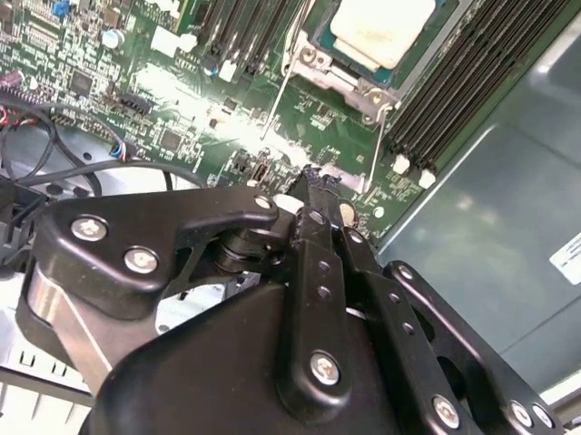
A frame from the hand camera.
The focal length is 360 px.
Operator: What's the camera's distance to the dull silver cpu @ (x=381, y=33) (m)? A rough figure will do.
Robot: 0.19 meters
Operator: Estimate how far from the lens the point at (x=96, y=73) is. (in m) A rough figure will do.
Robot: 0.21 meters
Operator: Tell me the distance from the viewpoint to the point at (x=463, y=108). (in m) A rough figure will do.
Robot: 0.21 meters
Operator: Give me the depth of the point at (x=270, y=388). (in m) A rough figure will do.
Robot: 0.06 meters
Operator: Work out how far the point at (x=61, y=101) is from the camera's viewpoint. (in m) A rough figure will do.
Robot: 0.21 meters
Operator: In this picture, how far from the camera is the point at (x=54, y=22) (m)? A rough figure will do.
Robot: 0.19 meters
Operator: Say the depth of the point at (x=270, y=97). (in m) A rough figure will do.
Robot: 0.21 meters
